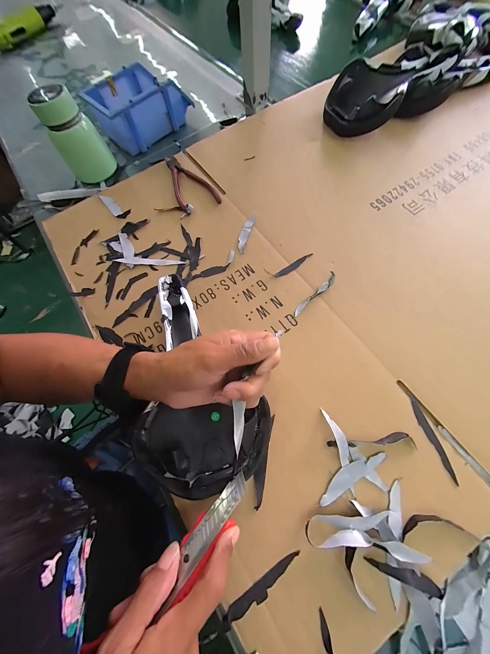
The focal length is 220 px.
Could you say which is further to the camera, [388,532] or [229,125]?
[229,125]

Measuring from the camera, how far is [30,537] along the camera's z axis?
0.413 feet

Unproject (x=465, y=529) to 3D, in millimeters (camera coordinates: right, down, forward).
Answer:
(218, 199, 218)

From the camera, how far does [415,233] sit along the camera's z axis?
13.64 inches

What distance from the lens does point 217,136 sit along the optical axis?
0.462 m

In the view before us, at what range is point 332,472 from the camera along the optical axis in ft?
0.799

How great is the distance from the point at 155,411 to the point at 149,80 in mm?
603

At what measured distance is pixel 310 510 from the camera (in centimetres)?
23.3

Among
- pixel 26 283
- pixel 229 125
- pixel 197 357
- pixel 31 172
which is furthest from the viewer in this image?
pixel 26 283

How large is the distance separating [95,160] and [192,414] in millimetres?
502

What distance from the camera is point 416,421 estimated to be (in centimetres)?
25.6

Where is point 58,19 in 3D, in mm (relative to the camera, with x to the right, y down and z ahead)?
(-587, -968, 697)

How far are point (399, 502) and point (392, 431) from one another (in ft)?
0.221

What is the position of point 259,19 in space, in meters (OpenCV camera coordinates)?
(0.025, -0.523, 0.377)

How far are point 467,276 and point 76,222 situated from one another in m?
0.635

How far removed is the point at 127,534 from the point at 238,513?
0.588 ft

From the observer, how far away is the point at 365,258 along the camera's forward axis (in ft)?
1.090

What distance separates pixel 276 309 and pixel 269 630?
32.9 centimetres

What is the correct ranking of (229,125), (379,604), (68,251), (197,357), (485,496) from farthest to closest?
(229,125) > (68,251) > (485,496) > (379,604) > (197,357)

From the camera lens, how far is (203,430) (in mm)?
246

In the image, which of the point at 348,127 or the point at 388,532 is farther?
the point at 348,127

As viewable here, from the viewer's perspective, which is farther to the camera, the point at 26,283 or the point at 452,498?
the point at 26,283

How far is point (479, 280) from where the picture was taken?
12.50 inches
